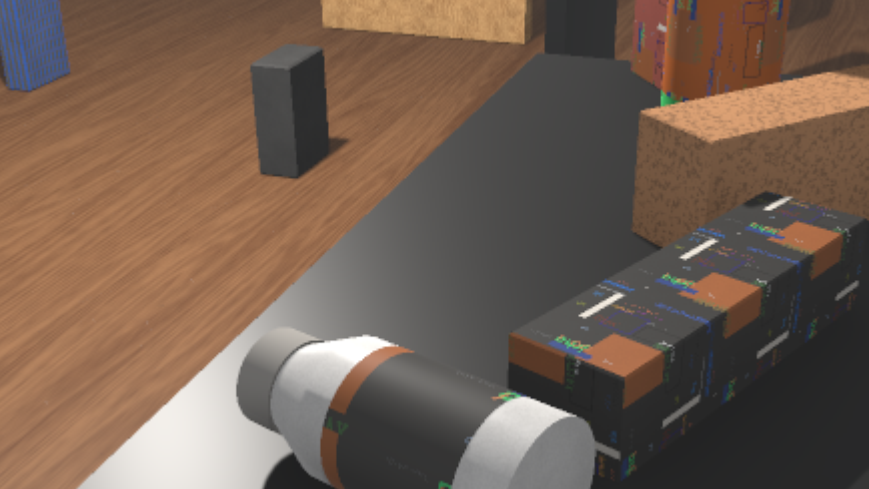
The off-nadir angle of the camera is 66 degrees.
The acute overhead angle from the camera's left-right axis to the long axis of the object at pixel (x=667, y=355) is 47 degrees.
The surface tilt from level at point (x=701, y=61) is 90 degrees.
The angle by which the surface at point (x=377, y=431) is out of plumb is 34 degrees.
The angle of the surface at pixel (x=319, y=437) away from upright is 12 degrees.
